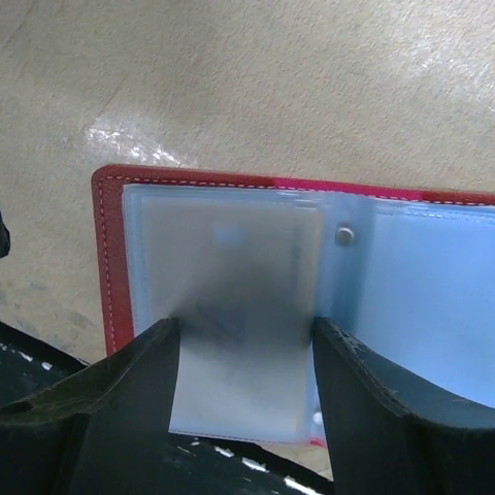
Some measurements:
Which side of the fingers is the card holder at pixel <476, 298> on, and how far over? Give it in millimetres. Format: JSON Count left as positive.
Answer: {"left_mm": -71}
